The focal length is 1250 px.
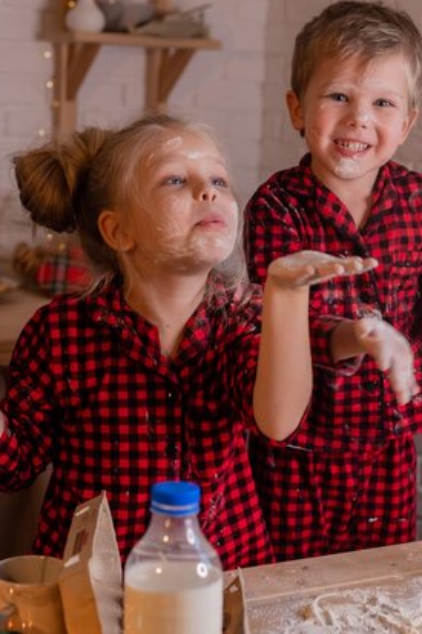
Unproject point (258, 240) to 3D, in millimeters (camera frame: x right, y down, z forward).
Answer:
(78, -126, 2053)

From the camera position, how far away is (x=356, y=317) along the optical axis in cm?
206

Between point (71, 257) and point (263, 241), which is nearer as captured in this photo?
point (263, 241)

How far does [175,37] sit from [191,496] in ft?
8.70

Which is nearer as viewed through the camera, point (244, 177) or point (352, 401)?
point (352, 401)

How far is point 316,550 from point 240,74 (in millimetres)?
2097

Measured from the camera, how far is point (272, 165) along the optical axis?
389 centimetres

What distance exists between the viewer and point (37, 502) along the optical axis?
2.70 metres

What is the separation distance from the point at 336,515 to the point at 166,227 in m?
0.72

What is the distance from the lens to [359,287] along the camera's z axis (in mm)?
2101

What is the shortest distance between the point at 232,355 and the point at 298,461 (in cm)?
49

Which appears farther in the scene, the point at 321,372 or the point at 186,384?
the point at 321,372

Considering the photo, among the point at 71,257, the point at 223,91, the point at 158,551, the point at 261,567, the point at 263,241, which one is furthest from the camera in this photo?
the point at 223,91

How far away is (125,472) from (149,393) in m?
0.11

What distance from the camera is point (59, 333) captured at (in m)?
1.75

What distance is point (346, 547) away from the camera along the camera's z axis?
7.13ft

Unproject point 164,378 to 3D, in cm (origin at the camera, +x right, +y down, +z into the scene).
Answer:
(-6, 8, 172)

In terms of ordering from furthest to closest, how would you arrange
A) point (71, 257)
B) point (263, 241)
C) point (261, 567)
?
point (71, 257), point (263, 241), point (261, 567)

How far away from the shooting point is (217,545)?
1.77 meters

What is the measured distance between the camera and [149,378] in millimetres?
1733

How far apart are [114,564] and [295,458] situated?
897 mm

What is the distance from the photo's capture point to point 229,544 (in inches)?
70.2

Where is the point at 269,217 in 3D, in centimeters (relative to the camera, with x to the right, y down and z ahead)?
(10, -17, 207)
